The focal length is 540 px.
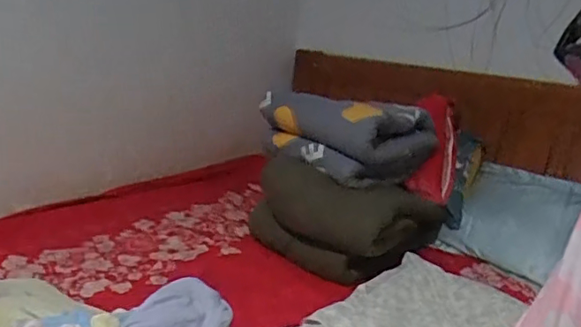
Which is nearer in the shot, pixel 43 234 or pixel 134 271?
pixel 134 271

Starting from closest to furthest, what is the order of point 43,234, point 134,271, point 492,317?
1. point 492,317
2. point 134,271
3. point 43,234

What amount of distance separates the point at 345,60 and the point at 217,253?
947 mm

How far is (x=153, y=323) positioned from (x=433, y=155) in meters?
1.23

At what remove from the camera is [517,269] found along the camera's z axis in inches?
63.60

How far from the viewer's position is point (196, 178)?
2.24 m

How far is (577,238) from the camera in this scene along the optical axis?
333mm

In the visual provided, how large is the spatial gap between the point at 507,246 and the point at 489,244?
0.171ft

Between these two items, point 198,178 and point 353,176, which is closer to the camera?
point 353,176

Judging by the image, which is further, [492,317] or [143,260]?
[143,260]

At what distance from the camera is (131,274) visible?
1526 mm

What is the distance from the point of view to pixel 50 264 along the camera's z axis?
151.9 cm

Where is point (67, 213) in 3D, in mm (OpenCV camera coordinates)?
(-737, 165, 1776)

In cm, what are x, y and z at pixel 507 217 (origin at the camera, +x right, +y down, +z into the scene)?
(69.2, 17.3, 171.5)

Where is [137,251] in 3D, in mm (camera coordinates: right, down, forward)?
(-465, 267, 1630)

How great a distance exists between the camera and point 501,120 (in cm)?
183.8

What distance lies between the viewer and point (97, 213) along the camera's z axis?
1.84 metres

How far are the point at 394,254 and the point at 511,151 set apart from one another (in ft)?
1.95

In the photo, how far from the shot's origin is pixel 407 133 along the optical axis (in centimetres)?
164.4

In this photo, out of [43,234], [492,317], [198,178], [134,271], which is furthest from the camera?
[198,178]

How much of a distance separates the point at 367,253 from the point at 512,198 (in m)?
0.57

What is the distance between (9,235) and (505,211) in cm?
155.3

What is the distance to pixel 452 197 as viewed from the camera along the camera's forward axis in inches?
68.30
